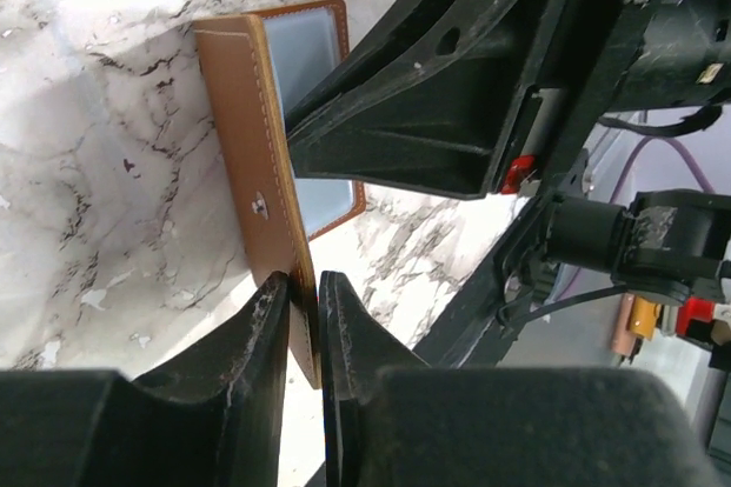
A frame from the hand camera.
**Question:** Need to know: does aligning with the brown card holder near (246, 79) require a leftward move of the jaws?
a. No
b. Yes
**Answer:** b. Yes

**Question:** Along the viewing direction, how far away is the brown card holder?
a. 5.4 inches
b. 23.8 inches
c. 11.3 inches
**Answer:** a. 5.4 inches

